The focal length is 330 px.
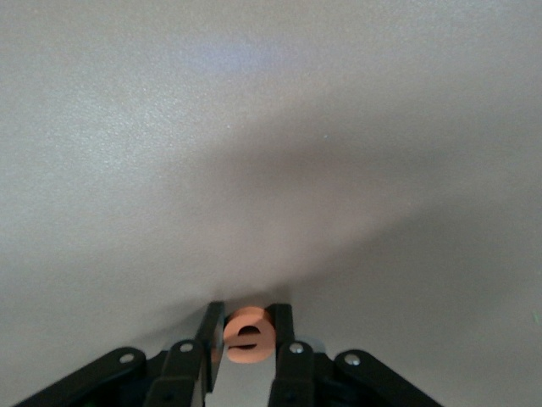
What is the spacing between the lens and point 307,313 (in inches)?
6.29

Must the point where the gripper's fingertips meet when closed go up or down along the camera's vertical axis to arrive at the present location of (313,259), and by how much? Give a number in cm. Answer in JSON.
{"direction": "up", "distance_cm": 3.4}

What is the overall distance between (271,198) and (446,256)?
88mm

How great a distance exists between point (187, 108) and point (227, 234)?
0.191ft

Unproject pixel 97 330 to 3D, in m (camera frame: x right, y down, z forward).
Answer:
(-0.086, 0.061, 0.159)

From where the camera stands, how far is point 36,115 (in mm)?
139

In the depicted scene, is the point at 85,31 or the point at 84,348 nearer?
the point at 85,31

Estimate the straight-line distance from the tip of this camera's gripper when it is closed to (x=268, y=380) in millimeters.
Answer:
31

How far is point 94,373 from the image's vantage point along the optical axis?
0.336 ft

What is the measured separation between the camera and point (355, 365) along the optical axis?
106mm

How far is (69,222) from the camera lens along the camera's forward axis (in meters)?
0.148

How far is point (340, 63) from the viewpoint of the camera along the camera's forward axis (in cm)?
13.8

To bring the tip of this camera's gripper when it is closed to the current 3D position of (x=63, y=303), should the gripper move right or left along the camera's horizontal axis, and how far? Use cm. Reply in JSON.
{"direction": "left", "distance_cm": 9.0}

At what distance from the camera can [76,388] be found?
0.096 meters

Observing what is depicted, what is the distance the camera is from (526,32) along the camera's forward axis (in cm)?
13.7

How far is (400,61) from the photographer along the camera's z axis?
0.454 ft

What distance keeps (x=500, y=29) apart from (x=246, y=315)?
0.546 ft

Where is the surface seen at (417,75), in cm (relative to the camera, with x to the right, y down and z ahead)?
(6.2, -5.6, 14.0)

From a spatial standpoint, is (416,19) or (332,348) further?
(332,348)

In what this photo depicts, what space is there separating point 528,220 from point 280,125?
0.411 ft

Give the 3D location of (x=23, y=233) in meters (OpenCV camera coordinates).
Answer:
(-0.115, 0.013, 0.149)

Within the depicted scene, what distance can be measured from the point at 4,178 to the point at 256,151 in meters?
0.112

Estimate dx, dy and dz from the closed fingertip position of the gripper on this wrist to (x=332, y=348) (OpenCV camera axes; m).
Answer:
(0.041, 0.013, 0.000)

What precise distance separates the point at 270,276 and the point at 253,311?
1.8 centimetres
